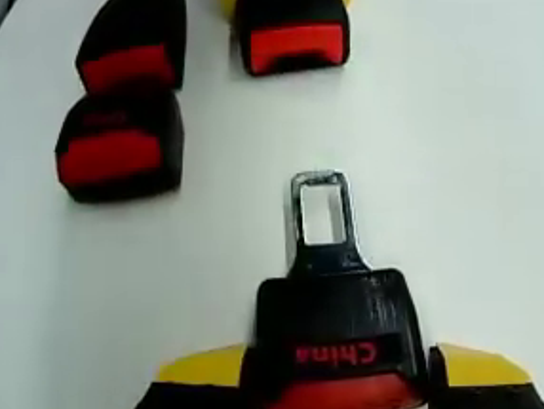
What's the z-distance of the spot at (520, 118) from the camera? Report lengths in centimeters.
17.2 centimeters
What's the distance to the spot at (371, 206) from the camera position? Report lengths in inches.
6.2 inches
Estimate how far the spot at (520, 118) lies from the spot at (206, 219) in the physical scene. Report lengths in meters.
0.158 meters
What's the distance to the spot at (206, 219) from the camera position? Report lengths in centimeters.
16.0 centimeters
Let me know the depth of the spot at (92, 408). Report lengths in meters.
0.127 meters
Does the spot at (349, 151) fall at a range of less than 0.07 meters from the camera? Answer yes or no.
no
